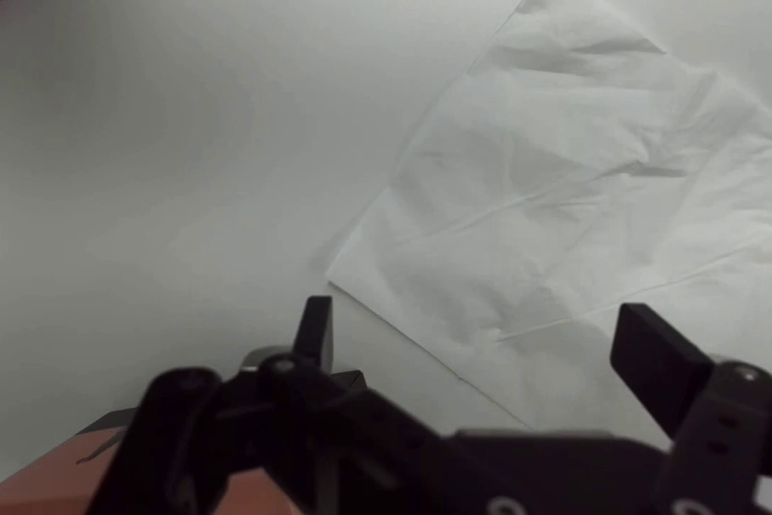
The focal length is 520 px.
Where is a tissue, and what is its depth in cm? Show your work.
Position in the image: (561, 207)
Opposite edges: (478, 389), (705, 70)
Span in the image = √((705 - 478)² + (389 - 70)²) = 392 px
Actual span ≈ 22.5 cm
Distance from the camera = focal length · actual span / span in the image = 520 · 22.5 / 392 = 29.8 cm
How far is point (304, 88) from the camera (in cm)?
33.6
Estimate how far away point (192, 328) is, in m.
0.403
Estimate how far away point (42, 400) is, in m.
0.466
